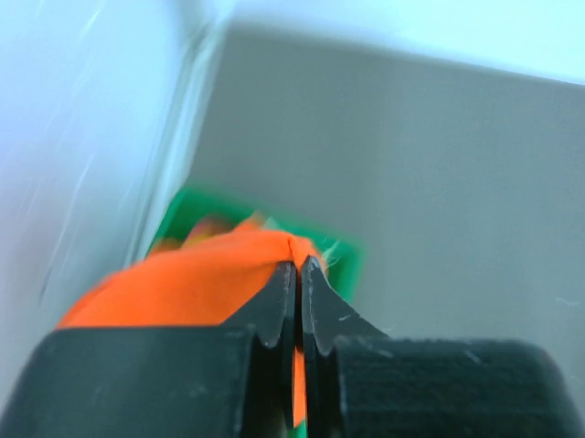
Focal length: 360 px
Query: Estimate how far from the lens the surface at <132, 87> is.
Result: 47.1 cm
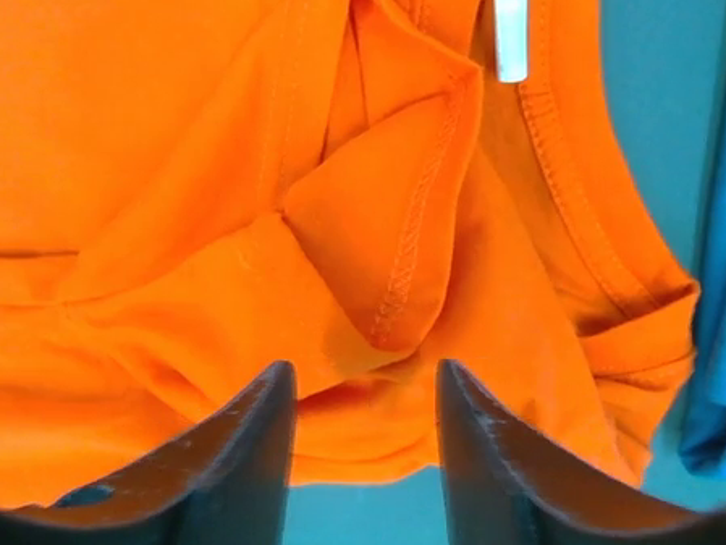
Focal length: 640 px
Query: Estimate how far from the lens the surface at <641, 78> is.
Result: 21.8 cm
